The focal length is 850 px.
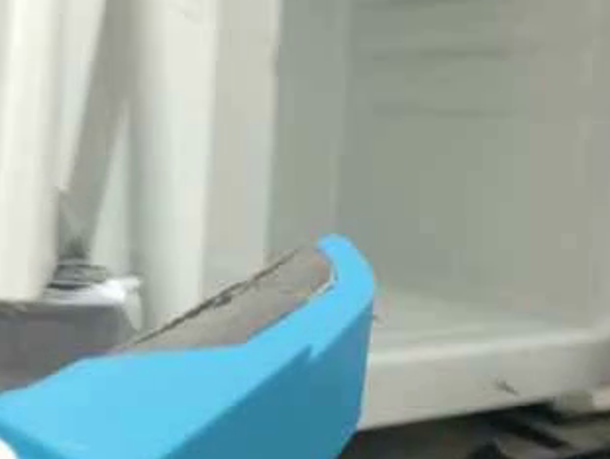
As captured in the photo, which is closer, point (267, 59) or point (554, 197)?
point (267, 59)

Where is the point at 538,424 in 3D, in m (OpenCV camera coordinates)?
(0.130, 0.109, 0.512)

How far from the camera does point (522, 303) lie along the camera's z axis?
1.917ft

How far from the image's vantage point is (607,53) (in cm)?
54.2

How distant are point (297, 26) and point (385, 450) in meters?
0.37

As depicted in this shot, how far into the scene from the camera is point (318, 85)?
710 mm

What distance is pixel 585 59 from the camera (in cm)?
55.2

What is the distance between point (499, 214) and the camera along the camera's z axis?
602mm

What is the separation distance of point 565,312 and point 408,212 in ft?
0.48

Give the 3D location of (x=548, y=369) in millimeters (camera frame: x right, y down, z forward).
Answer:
(136, 78, 511)

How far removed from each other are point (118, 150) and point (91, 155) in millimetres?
14

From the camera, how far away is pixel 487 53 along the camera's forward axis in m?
0.61

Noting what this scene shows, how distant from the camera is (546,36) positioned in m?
0.57

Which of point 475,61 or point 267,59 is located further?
point 475,61

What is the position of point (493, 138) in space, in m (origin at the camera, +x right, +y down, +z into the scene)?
(0.130, -0.064, 0.605)

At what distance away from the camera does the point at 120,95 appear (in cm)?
41.9

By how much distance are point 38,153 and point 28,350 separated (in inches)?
3.11

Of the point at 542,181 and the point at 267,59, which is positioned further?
the point at 542,181

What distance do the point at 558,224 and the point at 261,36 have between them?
0.931 ft

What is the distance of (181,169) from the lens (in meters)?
0.37

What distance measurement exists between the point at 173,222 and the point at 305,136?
0.35 m
